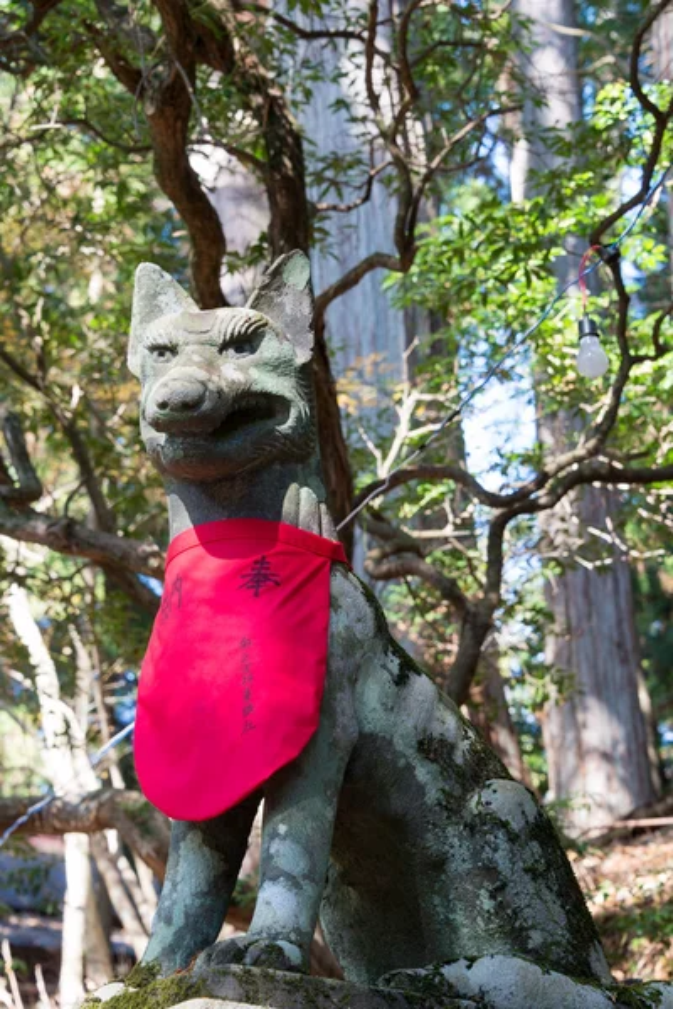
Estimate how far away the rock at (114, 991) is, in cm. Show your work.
Opposite edges: (90, 999), (126, 984)
Actual size ≈ 8.2 cm
Apparent size = √((126 - 90)² + (999 - 984)²) = 39 px
Focal length ≈ 1390 px
Depth = focal length × actual size / apparent size = 1390 × 8.2 / 39 = 292.3 cm
